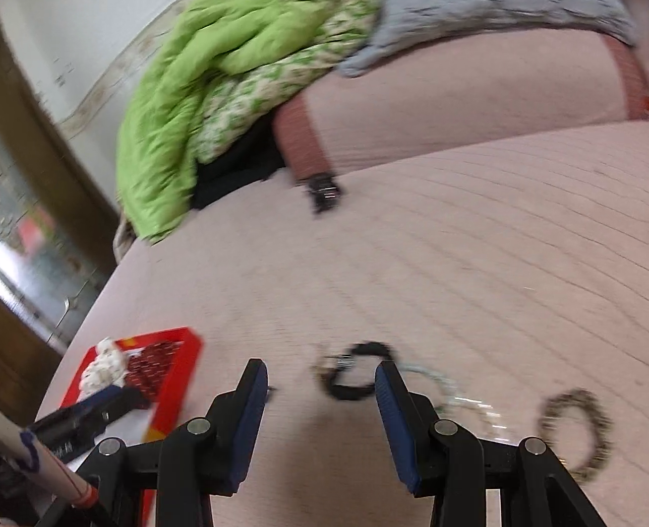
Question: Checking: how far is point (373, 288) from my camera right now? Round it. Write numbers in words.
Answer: thirty centimetres

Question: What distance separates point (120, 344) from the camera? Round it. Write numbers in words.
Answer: thirty-seven centimetres

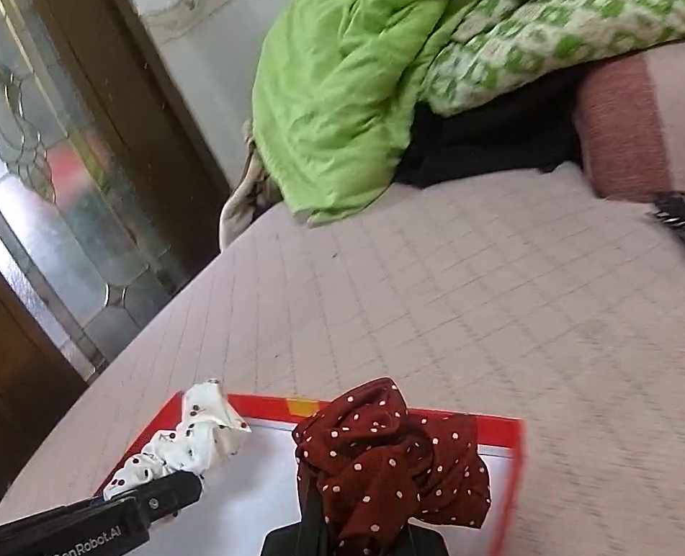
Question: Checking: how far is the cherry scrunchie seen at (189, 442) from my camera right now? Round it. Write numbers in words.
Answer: twenty-one centimetres

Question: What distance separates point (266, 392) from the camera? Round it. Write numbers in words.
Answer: thirty-four centimetres

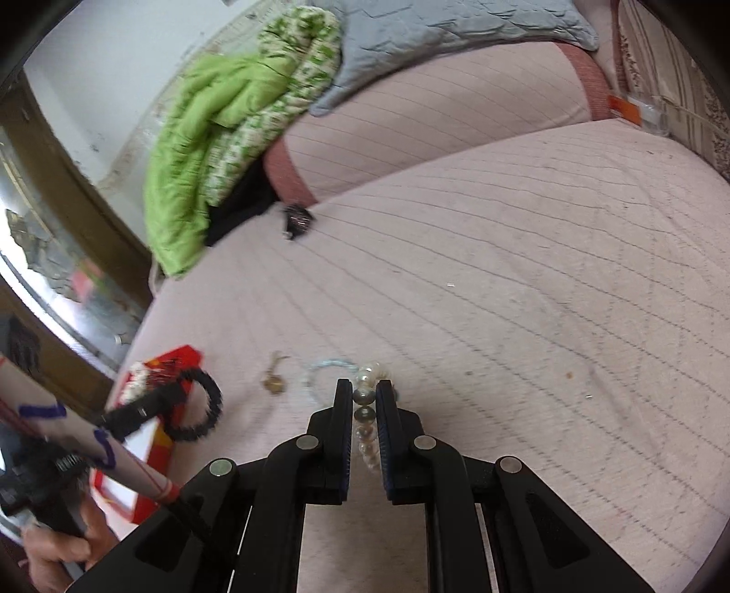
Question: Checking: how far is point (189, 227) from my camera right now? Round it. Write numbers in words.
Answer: sixty-three centimetres

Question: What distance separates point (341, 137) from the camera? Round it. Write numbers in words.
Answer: forty-six centimetres

